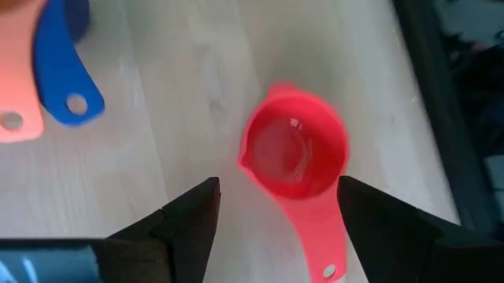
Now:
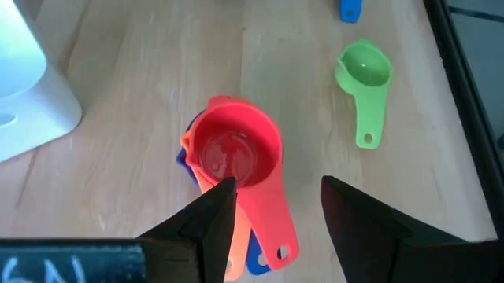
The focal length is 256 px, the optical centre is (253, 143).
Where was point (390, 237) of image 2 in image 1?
on the gripper
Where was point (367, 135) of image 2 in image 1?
out of view
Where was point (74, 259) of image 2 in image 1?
on the gripper
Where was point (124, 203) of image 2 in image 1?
out of view
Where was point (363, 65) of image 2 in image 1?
out of view
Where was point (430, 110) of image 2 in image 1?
out of view
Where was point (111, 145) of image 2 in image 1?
out of view
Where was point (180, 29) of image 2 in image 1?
out of view
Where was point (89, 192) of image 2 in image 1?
out of view
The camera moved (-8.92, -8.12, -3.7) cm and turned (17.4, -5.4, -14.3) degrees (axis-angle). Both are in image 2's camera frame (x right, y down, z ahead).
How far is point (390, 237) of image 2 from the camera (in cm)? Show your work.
Match in image 1: it moves with the camera, so can't triangulate
Depth: about 6.0 cm
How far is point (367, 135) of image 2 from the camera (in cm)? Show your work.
Match in image 1: out of view, so can't triangulate
Depth: about 28.4 cm
